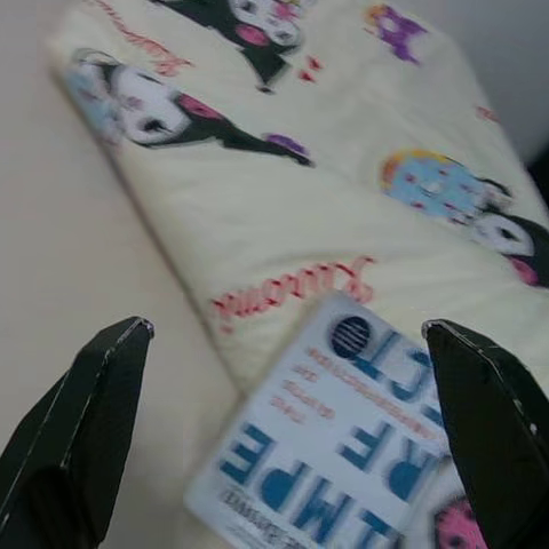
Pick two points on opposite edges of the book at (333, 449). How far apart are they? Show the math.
True size ≈ 13.9 cm
Opposite edges: (254, 392), (414, 508)
Size in pixels = √((414 − 254)² + (508 − 392)²) = 198 px
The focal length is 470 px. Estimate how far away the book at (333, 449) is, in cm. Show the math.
Depth = focal length × true size / size in pixels = 470 × 13.9 / 198 = 33.0 cm
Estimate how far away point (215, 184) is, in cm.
41.1
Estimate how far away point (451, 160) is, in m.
0.634
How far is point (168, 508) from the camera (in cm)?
33.2
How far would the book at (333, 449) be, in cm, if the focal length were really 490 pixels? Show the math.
Depth = focal length × true size / size in pixels = 490 × 13.9 / 198 = 34.4 cm
